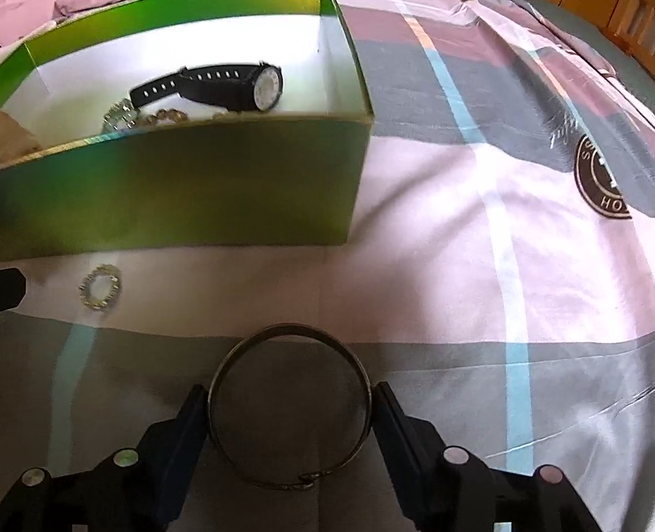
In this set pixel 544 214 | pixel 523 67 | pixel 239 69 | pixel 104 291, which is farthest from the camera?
pixel 523 67

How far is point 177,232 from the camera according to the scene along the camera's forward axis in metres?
0.144

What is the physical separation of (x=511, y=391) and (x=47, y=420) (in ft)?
0.717

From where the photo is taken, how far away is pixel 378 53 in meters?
0.268

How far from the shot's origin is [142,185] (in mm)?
114

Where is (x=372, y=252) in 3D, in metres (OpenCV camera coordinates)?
(0.021, -0.006, 0.162)

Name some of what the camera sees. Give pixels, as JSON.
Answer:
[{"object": "metal bangle", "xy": [237, 370]}]

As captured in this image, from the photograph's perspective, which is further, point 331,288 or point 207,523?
point 331,288

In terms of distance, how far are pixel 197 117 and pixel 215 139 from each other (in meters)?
0.128

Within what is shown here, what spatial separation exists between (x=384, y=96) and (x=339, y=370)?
0.196 m

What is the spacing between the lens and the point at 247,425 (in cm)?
11.9

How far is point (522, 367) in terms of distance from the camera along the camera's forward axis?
0.465 ft

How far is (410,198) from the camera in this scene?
0.591 ft

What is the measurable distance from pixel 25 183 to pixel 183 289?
0.088 meters

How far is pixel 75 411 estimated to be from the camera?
0.366 ft

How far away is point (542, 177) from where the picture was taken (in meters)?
0.208

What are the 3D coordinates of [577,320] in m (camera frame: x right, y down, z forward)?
(0.146, 0.026, 0.157)

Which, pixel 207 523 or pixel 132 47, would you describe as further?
pixel 132 47
